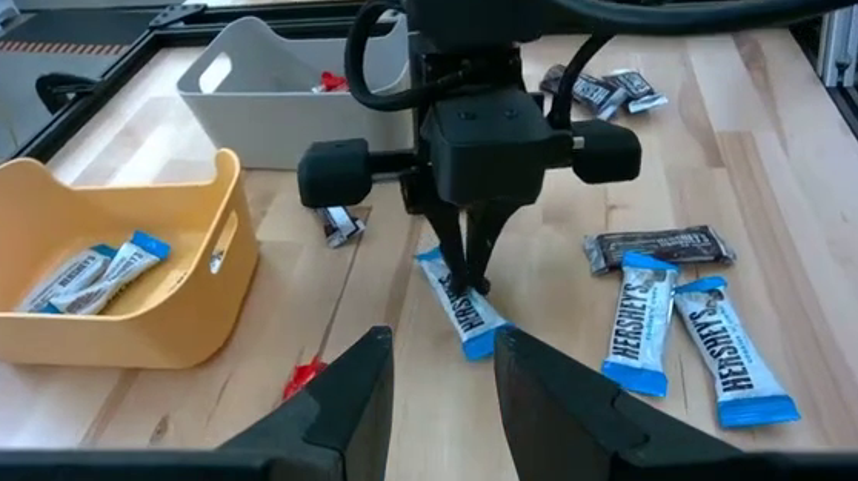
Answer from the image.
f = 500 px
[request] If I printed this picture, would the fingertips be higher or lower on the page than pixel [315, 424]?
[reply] Higher
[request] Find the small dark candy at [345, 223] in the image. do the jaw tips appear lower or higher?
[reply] Lower
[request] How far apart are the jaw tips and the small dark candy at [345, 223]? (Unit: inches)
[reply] Around 10.7 inches
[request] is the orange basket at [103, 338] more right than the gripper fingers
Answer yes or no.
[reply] No
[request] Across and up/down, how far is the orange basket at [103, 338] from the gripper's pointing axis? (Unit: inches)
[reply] Left by 6.9 inches, down by 3.2 inches
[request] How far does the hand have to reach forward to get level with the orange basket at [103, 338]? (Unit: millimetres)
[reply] Around 146 millimetres
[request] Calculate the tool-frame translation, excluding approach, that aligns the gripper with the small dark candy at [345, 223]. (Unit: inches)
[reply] Left by 2.0 inches, down by 1.8 inches
